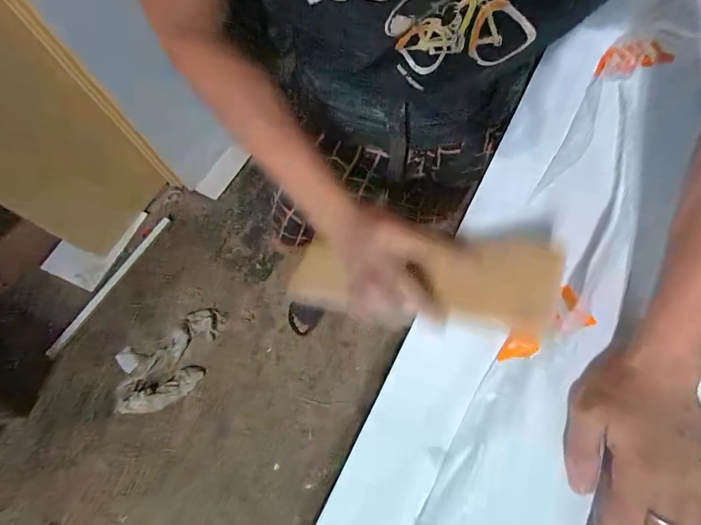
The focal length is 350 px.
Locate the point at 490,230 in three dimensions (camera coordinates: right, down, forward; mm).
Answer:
(150, -35, 373)

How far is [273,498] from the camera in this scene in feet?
3.384

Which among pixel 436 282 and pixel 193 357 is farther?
pixel 193 357

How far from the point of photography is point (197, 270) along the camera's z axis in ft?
4.612

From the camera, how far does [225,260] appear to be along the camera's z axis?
1.297m

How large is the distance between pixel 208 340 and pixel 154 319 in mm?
306

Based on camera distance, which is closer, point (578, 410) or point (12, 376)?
point (578, 410)

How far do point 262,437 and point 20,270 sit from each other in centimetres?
92.3

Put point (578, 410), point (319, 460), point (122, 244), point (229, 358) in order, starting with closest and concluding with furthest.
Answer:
1. point (578, 410)
2. point (319, 460)
3. point (229, 358)
4. point (122, 244)

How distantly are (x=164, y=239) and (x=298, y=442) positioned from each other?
0.906 m

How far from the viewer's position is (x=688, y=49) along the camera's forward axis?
44.8 centimetres

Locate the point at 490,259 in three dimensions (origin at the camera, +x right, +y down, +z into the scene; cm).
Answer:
(14.0, -0.3, 35.0)

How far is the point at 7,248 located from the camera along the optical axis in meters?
1.039

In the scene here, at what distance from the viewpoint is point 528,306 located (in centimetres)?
31.6

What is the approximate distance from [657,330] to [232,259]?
1240mm

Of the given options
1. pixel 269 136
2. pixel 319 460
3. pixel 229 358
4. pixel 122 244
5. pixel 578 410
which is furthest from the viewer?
pixel 122 244

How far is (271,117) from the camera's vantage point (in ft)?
1.170

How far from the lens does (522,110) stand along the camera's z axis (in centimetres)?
42.9

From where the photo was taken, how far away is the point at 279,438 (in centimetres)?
109.6

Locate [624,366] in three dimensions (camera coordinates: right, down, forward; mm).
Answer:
(223, 85, 284)

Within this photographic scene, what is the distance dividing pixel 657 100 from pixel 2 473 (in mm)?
1938

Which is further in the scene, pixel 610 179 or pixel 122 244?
pixel 122 244

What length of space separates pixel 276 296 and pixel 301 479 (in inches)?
23.20
